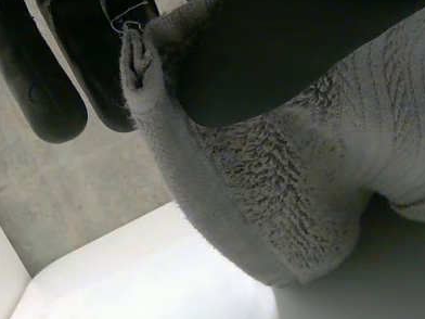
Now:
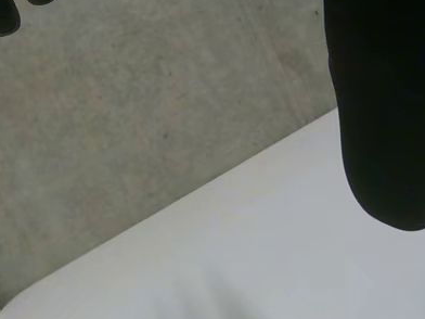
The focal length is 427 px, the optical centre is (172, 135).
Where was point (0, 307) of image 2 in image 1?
[31, 276]
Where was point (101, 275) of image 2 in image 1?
[135, 247]
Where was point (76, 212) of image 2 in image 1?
[111, 184]
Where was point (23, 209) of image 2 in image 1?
[58, 179]
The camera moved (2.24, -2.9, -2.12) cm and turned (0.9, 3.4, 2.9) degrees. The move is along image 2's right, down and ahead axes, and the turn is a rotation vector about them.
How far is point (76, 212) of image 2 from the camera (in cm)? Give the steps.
Match in image 1: (111, 184)
Lens distortion: small
Corrected for the turn = (111, 184) rotated by (-0.9, -3.4, -2.9) degrees = (88, 195)
Parallax in y = 195 - 212 = -17 px
Pixels from centre = 195 - 135 = 60 px
Depth = (focal length × move down - pixels from centre × move ahead) / parallax = (427 × (-2.9) - 60 × (-2.12)) / (-17) = (-1238.3 - (-127.2)) / (-17) = -1111.1 / (-17) = 65.4 cm
